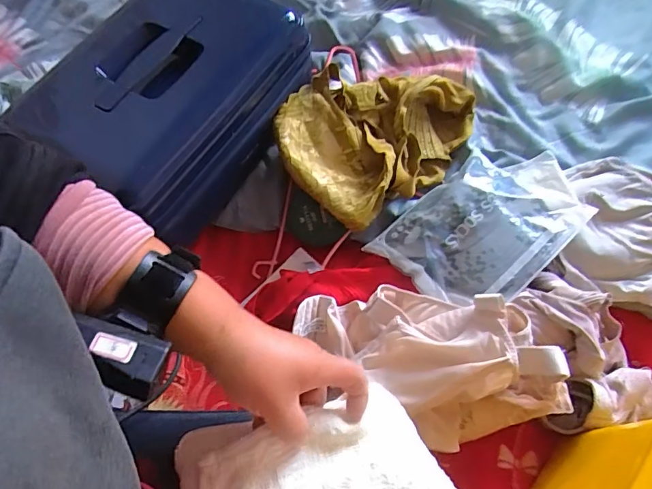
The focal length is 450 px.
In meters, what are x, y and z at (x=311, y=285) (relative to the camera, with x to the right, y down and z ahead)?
(-0.016, 0.047, 0.519)

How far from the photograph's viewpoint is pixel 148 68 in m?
0.498

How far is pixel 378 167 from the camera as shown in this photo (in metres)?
0.549

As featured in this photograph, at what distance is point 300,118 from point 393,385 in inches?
13.42

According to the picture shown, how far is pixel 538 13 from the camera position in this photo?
2.316 feet

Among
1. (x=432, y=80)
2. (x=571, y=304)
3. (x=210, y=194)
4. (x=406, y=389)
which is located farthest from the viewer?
(x=432, y=80)

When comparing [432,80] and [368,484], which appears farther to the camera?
[432,80]

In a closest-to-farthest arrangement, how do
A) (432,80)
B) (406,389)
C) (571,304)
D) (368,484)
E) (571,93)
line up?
(368,484) → (406,389) → (571,304) → (432,80) → (571,93)

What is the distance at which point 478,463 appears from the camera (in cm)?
47.0

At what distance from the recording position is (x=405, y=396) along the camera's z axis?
41.2cm

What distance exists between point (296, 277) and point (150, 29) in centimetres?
32.9

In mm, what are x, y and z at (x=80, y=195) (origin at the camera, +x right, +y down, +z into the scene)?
(-162, -32, 298)

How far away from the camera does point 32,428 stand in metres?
0.148

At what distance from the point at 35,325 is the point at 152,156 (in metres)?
0.319

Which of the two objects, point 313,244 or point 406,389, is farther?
point 313,244

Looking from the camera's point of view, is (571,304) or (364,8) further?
(364,8)

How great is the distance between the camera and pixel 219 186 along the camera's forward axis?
21.09 inches

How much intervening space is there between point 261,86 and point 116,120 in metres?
0.163

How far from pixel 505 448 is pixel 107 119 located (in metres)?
0.537

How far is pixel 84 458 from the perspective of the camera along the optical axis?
16.7 cm

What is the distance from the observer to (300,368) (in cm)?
30.9

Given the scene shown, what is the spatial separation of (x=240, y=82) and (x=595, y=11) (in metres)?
0.602

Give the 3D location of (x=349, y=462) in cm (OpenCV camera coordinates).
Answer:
(1.7, 15.9, 32.9)
